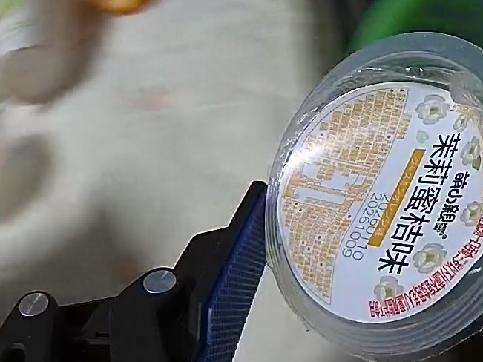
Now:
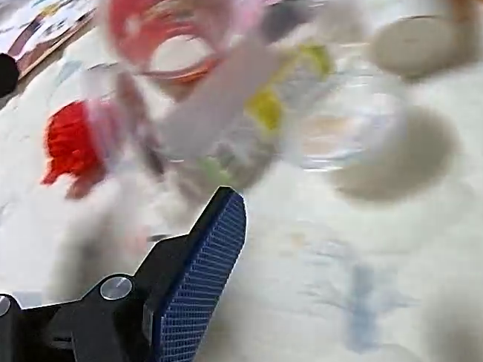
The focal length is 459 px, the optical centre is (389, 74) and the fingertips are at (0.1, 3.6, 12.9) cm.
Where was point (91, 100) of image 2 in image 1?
out of view
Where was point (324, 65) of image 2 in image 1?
out of view
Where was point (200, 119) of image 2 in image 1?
out of view
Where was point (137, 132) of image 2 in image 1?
out of view
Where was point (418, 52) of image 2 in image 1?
[38, 81]
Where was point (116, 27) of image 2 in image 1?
out of view
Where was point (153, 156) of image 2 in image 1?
out of view
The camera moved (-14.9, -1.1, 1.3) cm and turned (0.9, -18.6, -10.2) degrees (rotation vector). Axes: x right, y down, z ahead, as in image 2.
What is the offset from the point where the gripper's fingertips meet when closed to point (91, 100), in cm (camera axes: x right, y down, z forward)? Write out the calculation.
Match in image 1: out of view, so can't triangulate
Estimated depth ~ 21.5 cm
Right of the camera ~ -16.5 cm
Down from the camera ~ 1.4 cm
Offset = (right, down, depth) - fingertips = (-16.5, 1.4, 21.5) - (0.1, 3.6, 12.9) = (-16.6, -2.2, 8.6) cm
Would the fingertips close on that exact spot? no
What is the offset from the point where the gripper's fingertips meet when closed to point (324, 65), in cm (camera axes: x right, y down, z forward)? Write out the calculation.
Match in image 1: out of view, so can't triangulate
Estimated depth ~ 29.0 cm
Right of the camera = (x - centre x) * depth / focal length = (324 - 389) * 29.0 / 459 = -4.1 cm
Down from the camera = (y - centre y) * depth / focal length = (65 - 74) * 29.0 / 459 = -0.6 cm
Offset = (right, down, depth) - fingertips = (-4.1, -0.6, 29.0) - (0.1, 3.6, 12.9) = (-4.2, -4.2, 16.1) cm
Would the fingertips close on that exact spot? no
